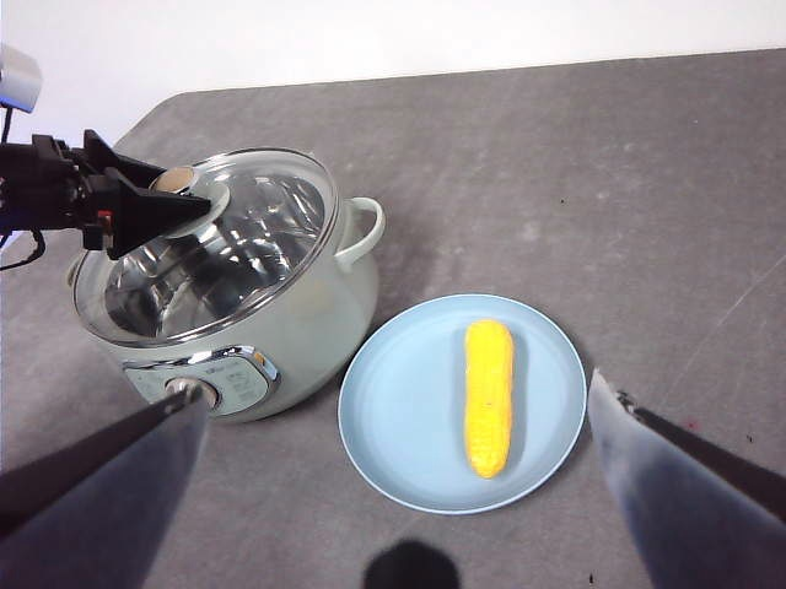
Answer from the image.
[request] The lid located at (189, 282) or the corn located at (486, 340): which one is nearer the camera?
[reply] The corn is closer to the camera.
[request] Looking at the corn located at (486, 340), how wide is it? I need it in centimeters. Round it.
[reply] Approximately 3 cm.
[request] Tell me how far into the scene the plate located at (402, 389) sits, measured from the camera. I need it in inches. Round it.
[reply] 19 in or so.
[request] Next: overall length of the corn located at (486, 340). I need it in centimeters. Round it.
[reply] 13 cm, roughly.
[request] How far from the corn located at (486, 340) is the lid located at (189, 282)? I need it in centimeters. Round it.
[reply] Around 29 cm, point to point.
